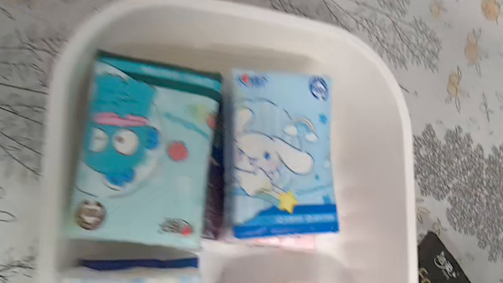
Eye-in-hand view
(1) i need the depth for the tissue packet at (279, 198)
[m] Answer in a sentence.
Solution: From where the picture was taken, the tissue packet at (279, 198) is about 0.194 meters away.
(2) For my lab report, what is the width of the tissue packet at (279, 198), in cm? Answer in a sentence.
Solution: In reality, the tissue packet at (279, 198) is 4.8 centimeters wide.
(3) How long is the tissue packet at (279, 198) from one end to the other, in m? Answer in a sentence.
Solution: At its longest, the tissue packet at (279, 198) measures roughly 0.070 meters.
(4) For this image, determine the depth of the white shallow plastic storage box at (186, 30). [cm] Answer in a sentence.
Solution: Along the camera's viewing axis, the white shallow plastic storage box at (186, 30) is 19.5 centimeters out.
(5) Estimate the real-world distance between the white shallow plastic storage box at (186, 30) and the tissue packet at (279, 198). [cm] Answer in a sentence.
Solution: The white shallow plastic storage box at (186, 30) and the tissue packet at (279, 198) sit about 8.3 centimeters from each other.
